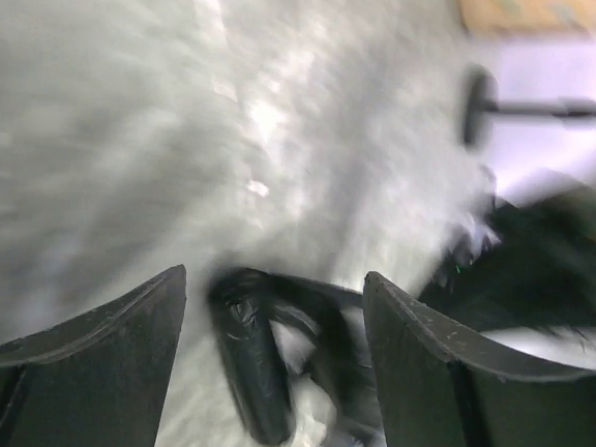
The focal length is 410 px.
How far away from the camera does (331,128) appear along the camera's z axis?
275 mm

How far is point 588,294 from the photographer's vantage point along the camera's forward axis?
0.171 meters

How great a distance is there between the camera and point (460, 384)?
6.5cm

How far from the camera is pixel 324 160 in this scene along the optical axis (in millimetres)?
275

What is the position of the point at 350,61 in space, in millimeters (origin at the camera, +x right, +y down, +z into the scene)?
(36, -111, 279)

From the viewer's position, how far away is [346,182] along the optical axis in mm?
306

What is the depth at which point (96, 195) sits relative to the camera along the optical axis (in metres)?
0.148

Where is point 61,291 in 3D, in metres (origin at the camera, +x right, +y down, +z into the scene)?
(-0.086, 0.024, 0.144)

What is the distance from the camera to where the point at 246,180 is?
21.4cm

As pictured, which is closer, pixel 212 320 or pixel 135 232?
pixel 135 232

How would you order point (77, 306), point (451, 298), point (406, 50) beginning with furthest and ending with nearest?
1. point (406, 50)
2. point (451, 298)
3. point (77, 306)

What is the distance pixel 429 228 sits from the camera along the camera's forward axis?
1.666 feet

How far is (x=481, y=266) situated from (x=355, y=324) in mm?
78

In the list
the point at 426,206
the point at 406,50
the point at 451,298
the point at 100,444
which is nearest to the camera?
the point at 100,444

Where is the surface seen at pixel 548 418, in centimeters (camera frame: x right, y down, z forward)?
(3.0, 2.4, 4.9)

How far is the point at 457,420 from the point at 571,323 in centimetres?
15.0

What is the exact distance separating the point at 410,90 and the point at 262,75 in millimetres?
211

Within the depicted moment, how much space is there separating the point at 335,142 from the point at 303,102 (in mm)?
47

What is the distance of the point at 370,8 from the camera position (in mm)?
288

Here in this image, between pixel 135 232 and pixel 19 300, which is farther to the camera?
pixel 135 232

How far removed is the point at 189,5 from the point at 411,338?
155 millimetres

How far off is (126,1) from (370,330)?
0.144m

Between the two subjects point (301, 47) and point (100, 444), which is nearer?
point (100, 444)
